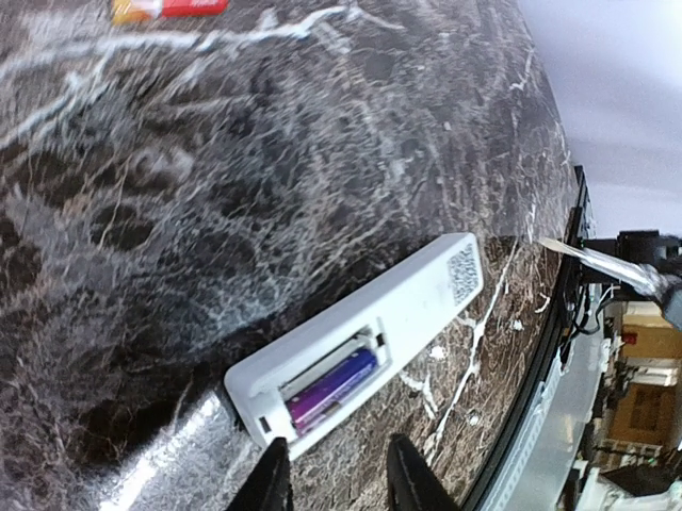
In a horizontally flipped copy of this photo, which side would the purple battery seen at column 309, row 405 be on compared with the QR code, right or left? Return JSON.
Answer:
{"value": "right"}
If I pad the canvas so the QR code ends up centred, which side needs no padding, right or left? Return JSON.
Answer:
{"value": "left"}
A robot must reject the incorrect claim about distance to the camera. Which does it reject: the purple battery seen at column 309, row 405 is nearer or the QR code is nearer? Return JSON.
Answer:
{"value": "the QR code is nearer"}
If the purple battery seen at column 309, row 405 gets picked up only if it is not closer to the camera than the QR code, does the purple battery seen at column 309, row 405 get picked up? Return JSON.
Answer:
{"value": "no"}
